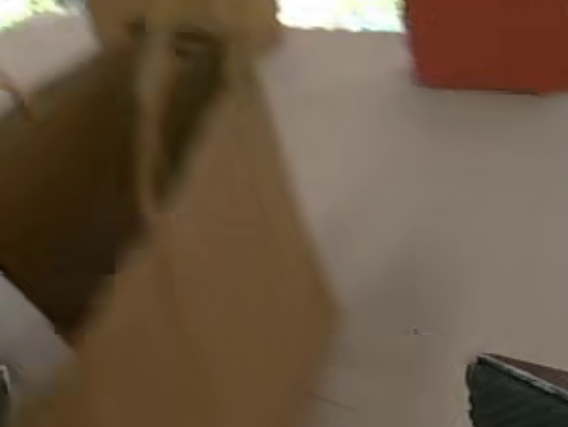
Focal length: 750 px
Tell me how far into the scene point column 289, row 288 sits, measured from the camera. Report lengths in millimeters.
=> It's about 301 mm away.
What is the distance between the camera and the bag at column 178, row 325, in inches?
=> Maybe 8.4 in.
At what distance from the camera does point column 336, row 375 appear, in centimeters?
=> Looks like 32.5 cm.
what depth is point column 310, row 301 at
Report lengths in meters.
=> The camera is 0.320 m from point column 310, row 301.
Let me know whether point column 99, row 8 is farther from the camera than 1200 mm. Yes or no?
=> No.
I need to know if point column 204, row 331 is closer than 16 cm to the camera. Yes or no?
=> No.
